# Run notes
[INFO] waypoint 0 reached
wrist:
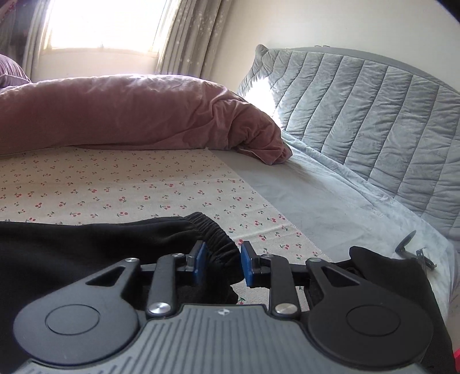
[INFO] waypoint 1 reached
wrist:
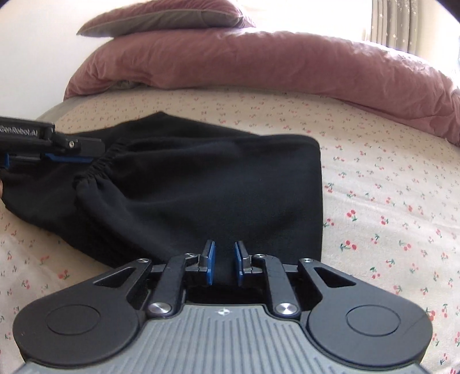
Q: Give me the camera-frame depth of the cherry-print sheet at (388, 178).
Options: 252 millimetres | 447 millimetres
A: 252 millimetres
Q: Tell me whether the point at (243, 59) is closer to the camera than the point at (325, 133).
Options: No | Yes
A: No
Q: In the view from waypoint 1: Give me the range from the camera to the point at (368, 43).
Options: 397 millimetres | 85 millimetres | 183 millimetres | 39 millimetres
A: 397 millimetres
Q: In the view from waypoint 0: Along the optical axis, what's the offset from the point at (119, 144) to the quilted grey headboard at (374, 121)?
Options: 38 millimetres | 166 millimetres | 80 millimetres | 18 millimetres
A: 166 millimetres
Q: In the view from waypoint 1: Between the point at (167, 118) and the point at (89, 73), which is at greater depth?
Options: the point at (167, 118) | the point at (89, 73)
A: the point at (89, 73)
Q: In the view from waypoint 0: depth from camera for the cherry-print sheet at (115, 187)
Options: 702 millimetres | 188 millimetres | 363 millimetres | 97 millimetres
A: 363 millimetres
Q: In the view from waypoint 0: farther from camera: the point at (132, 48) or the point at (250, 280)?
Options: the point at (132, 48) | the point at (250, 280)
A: the point at (132, 48)
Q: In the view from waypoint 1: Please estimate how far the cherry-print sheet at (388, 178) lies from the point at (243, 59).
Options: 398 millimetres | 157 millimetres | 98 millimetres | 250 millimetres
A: 398 millimetres
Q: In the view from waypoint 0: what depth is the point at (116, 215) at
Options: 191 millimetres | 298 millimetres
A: 298 millimetres
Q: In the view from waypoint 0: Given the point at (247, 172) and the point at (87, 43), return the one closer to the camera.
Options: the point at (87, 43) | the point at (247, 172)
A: the point at (247, 172)
